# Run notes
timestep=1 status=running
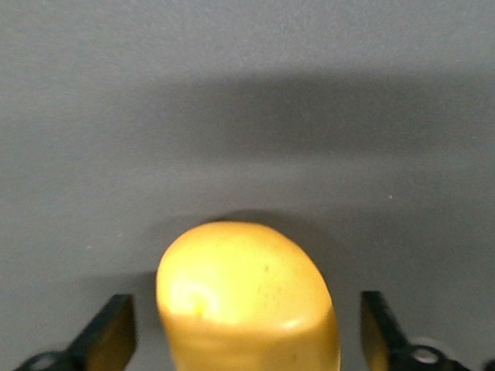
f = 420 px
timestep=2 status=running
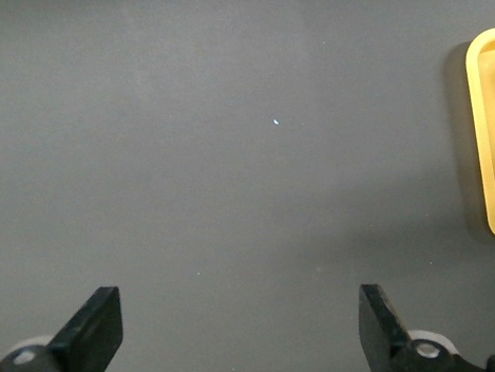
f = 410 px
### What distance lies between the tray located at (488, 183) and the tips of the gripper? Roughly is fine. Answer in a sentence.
Distance is 17 inches.

